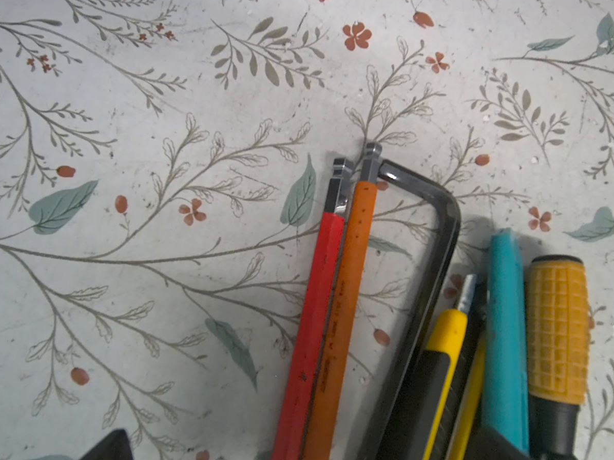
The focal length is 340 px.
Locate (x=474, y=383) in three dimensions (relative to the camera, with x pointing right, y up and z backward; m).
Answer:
(0.069, -0.060, -0.141)

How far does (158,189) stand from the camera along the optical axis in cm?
16.5

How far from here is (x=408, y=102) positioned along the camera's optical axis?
7.35 inches

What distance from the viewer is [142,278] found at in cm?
15.4

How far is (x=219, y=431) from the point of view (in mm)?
140

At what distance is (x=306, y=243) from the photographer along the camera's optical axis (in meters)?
0.164

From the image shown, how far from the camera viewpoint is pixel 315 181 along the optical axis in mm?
172

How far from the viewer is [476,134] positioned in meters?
0.184

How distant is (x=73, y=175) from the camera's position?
16.4cm

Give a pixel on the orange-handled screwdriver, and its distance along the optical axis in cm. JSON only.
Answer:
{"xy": [557, 333], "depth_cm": 14.2}

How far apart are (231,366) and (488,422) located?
0.105 meters

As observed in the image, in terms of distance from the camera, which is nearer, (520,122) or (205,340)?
(205,340)

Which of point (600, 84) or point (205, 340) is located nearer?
point (205, 340)

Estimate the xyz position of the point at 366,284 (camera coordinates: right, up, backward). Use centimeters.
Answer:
(2.8, -2.4, -16.1)

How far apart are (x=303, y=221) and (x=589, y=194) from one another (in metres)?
0.145

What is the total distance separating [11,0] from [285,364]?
0.227 metres
